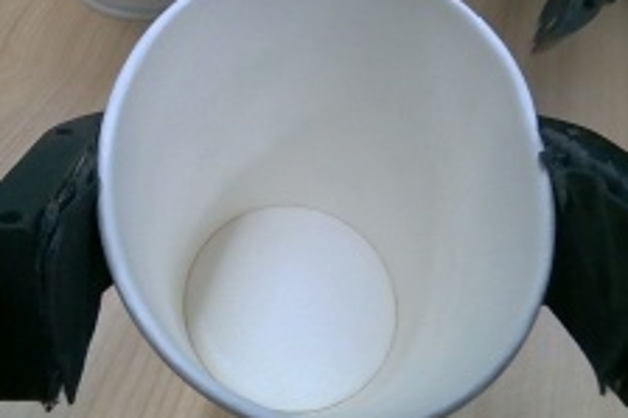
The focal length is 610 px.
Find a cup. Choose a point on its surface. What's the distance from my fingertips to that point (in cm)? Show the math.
Where the fingertips would meet: pixel (304, 186), depth ≈ 11.4 cm
Cup: pixel (329, 209), depth ≈ 13.9 cm
Ahead = object depth − fingertip depth = 13.9 − 11.4 = 2.5 cm
Right of the fingertips ≈ 0.8 cm
Down from the fingertips ≈ 0.7 cm
Total distance = √(ahead² + right² + down²) = √(2.5² + 0.8² + 0.7²) = 2.7 cm
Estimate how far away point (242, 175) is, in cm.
12.9
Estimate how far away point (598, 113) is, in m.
0.31
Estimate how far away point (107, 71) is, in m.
0.27
